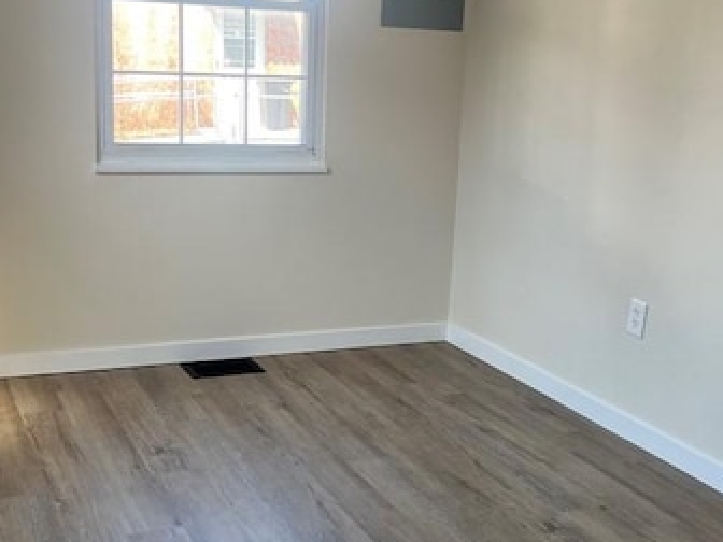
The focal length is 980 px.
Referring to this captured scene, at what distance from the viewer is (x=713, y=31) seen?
9.65 ft

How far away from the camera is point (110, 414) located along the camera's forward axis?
3404mm

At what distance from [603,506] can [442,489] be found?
1.56ft

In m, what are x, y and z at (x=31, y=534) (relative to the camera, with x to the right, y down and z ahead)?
(-0.85, 0.68, 2.51)

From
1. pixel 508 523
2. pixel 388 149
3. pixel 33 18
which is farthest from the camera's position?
pixel 388 149

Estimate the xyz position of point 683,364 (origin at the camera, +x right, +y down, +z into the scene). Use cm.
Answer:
(104, 30, 310)

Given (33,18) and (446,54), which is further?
(446,54)

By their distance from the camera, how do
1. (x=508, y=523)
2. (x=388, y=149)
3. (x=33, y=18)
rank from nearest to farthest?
(x=508, y=523) → (x=33, y=18) → (x=388, y=149)

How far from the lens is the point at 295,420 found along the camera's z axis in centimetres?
341

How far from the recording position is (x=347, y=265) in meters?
4.26

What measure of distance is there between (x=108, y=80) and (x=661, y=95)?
79.0 inches

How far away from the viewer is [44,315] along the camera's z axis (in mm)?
3770

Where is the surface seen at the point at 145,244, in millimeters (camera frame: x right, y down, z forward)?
(-850, -103, 3887)

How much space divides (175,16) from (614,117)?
5.57ft

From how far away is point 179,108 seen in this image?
3888 millimetres

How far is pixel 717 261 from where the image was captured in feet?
9.70

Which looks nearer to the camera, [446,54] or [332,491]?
[332,491]

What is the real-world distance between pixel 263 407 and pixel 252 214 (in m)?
0.90

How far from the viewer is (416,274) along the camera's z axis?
4.40 metres

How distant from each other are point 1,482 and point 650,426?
81.1 inches

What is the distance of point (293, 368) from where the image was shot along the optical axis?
400 centimetres

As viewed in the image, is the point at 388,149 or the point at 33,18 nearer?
the point at 33,18

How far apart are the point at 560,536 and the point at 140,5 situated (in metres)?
2.47
